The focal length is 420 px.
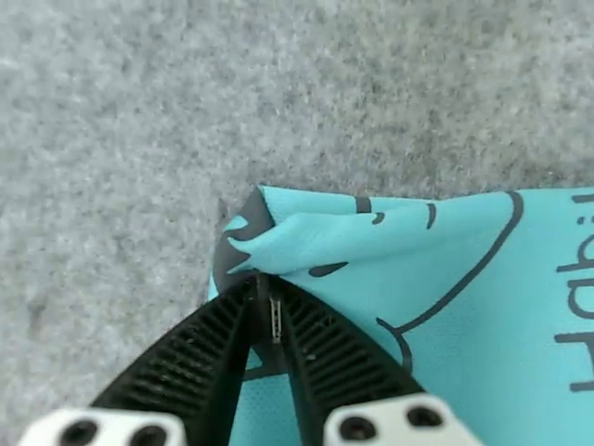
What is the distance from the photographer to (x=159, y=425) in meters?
0.072

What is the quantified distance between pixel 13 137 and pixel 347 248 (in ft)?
0.303

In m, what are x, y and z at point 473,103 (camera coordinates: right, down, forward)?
(0.056, -0.034, 0.126)

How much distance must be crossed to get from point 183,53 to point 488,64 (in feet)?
0.290

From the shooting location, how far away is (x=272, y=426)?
0.401ft

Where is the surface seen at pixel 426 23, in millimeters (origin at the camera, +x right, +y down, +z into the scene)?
(40, -55, 122)

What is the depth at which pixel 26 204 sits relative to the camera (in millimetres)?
111

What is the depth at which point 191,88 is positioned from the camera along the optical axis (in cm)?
11.3

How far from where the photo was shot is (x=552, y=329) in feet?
0.405

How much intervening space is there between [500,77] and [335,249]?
72mm

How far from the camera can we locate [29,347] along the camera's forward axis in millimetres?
115

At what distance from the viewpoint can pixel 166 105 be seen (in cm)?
11.3

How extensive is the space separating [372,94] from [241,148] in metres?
0.041

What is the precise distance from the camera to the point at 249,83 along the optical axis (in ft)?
0.379

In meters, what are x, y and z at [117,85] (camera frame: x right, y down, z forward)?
(-0.044, -0.034, 0.111)

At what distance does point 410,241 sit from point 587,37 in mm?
86

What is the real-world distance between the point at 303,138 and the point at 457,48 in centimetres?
5.3

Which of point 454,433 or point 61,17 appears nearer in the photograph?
point 454,433

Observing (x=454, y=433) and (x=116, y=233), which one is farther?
(x=116, y=233)

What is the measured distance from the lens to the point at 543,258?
0.123 m
